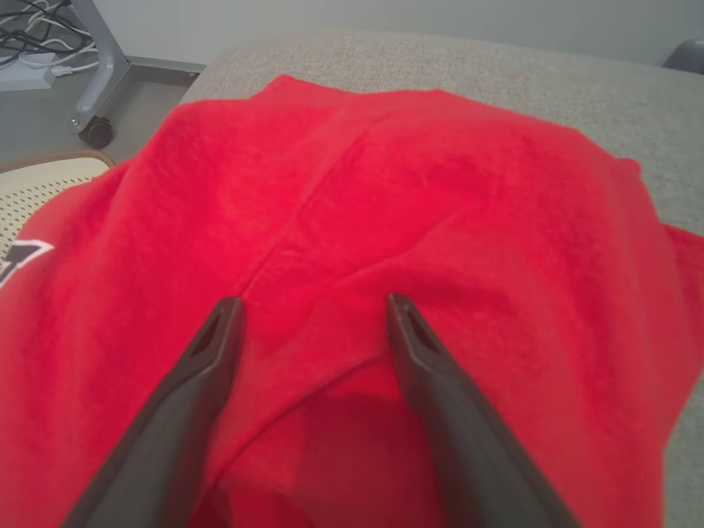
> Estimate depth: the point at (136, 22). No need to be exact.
about 56 cm
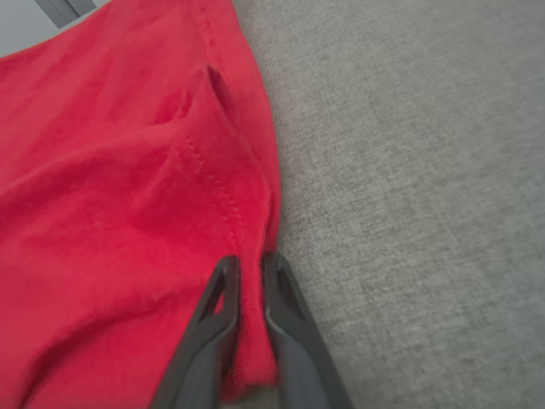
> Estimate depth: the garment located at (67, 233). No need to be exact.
about 12 cm
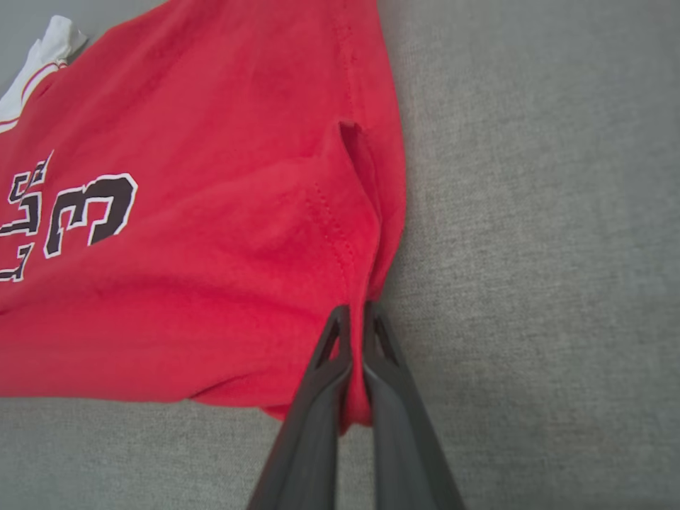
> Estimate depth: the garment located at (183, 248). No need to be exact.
about 14 cm
